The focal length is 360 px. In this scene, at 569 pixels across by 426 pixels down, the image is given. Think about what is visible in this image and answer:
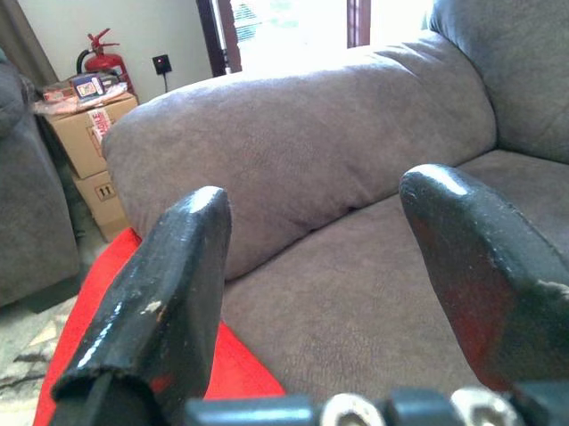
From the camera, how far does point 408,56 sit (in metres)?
0.569

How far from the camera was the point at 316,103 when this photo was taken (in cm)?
45.9

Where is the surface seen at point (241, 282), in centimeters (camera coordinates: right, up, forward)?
(-4.9, -7.7, 40.6)

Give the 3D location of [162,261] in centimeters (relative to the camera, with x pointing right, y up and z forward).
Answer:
(-2.1, -0.8, 6.3)

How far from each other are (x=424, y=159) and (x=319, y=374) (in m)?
0.330

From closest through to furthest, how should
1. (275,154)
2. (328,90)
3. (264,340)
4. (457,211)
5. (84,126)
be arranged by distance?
(457,211) < (264,340) < (275,154) < (328,90) < (84,126)

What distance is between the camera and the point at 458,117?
0.537 m

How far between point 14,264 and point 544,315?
3.507 feet

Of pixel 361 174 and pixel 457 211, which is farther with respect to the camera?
pixel 361 174

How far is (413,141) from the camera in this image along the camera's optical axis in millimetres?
495

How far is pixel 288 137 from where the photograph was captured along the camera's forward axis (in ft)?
1.398

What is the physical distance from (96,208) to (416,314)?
1.066 metres

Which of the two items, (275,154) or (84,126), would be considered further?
(84,126)

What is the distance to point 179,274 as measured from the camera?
0.061 m

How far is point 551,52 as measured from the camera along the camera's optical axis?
494 millimetres

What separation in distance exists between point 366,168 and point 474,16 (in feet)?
1.119

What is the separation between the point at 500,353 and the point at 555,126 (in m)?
0.570

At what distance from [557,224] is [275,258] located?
306 mm

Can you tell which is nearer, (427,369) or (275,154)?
(427,369)

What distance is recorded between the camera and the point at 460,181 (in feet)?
0.264

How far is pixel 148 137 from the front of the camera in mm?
407

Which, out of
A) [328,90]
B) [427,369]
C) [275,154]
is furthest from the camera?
[328,90]

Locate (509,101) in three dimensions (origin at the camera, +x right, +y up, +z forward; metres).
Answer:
(0.338, 0.168, 0.542)
